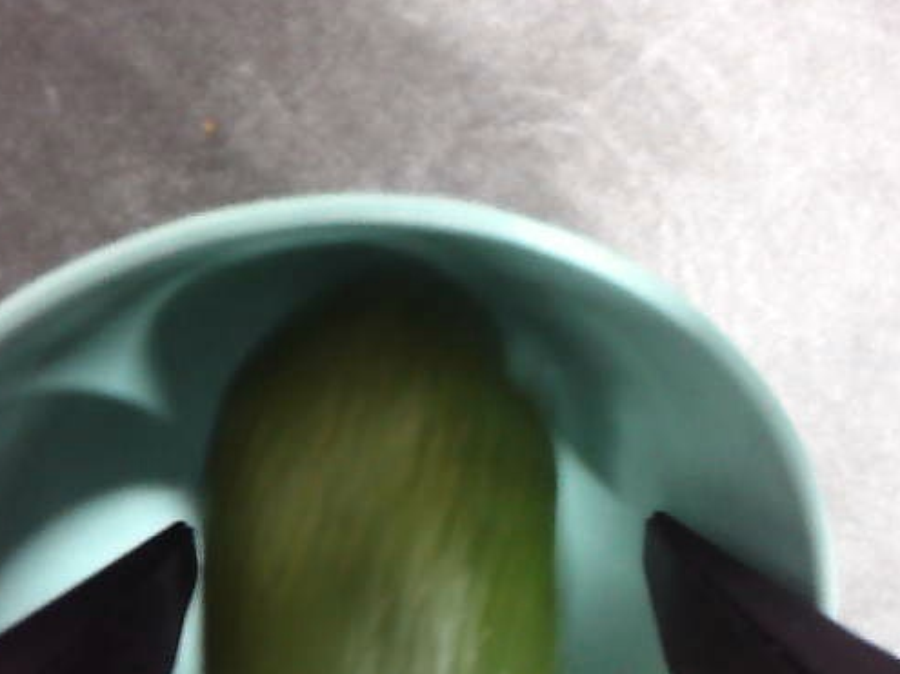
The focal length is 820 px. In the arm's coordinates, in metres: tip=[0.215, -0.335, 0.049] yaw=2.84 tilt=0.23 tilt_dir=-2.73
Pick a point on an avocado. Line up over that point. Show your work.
Avocado: pixel (382, 542)
Going straight down, the gripper lands at: (429, 540)
Gap right in the image ≈ -0.010 m
Gap up in the image ≈ 0.012 m
Image right, in the arm's axes = (cos(yaw), sin(yaw)) = (cos(2.84), sin(2.84)) = (-0.955, 0.297)
Image up, in the arm's axes = (-sin(yaw), cos(yaw)) = (-0.297, -0.955)
Move = gap right × image right + gap up × image up = -0.010 × (-0.955, 0.297) + 0.012 × (-0.297, -0.955) = (0.006, -0.014) m
Target = tip + move = (0.215, -0.335) + (0.006, -0.014) = (0.221, -0.349) m
Distance to move = √(0.006² + (-0.014)²) = 0.015 m
Lined up to begin with (within 0.02 m)? 0.015 < 0.02, so yes
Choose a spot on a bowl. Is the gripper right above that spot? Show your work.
Bowl: pixel (646, 344)
Going straight down, the gripper lands at: (429, 540)
Gap right in the image ≈ 0.034 m
Gap up in the image ≈ 0.028 m
Image right, in the arm's axes = (cos(yaw), sin(yaw)) = (cos(2.84), sin(2.84)) = (-0.955, 0.297)
Image up, in the arm's axes = (-sin(yaw), cos(yaw)) = (-0.297, -0.955)
Move = gap right × image right + gap up × image up = 0.034 × (-0.955, 0.297) + 0.028 × (-0.297, -0.955) = (-0.041, -0.017) m
Target = tip + move = (0.215, -0.335) + (-0.041, -0.017) = (0.174, -0.352) m
Distance to move = √((-0.041)² + (-0.017)²) = 0.044 m
Lined up (within 0.02 m)? 0.044 ≥ 0.02, so no
